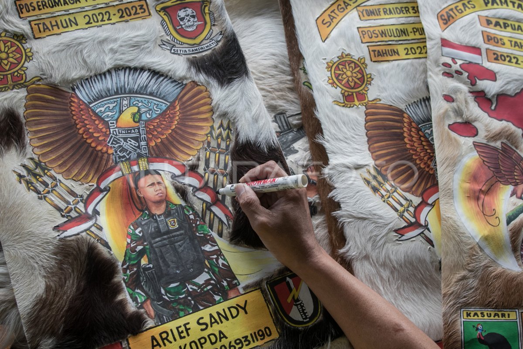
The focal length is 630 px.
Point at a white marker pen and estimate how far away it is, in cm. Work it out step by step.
Pixel: (269, 185)
Endpoints: (219, 191), (307, 180)
Size in the image = sqrt((307 - 219)^2 + (191 - 180)^2) = 89 px
Physical size ≈ 12.8 cm
Distance from the camera = focal length * physical size / size in the image = 630 * 12.8 / 89 = 90.6 cm
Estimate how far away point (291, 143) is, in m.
1.050
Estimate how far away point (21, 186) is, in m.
0.920
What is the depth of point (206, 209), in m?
0.960
